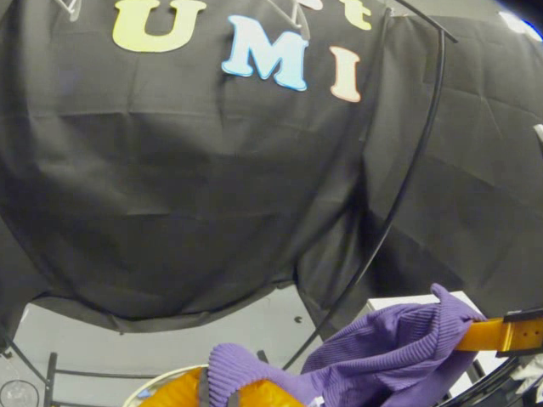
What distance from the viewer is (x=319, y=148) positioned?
101.6 cm

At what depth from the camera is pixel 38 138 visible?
0.60 m

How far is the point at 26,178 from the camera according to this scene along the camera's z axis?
24.89 inches

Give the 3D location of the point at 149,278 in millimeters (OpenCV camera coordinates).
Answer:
(-499, 351, 997)

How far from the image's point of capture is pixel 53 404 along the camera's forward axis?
53.3cm

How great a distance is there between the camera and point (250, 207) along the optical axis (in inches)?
39.32

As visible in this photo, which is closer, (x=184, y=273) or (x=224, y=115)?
(x=224, y=115)

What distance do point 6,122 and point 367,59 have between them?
1379 millimetres

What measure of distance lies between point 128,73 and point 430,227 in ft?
4.38

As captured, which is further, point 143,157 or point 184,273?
point 184,273

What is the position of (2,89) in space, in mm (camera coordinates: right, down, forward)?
(-808, -473, 462)

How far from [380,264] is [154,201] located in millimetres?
1111

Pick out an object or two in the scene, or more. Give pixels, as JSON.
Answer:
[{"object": "purple sweater", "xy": [379, 358]}, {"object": "hamper", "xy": [154, 384]}]

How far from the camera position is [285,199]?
1057mm

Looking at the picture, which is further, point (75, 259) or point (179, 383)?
point (75, 259)

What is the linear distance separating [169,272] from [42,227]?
562 millimetres

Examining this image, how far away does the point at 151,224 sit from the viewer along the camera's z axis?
875 mm

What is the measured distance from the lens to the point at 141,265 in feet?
3.12
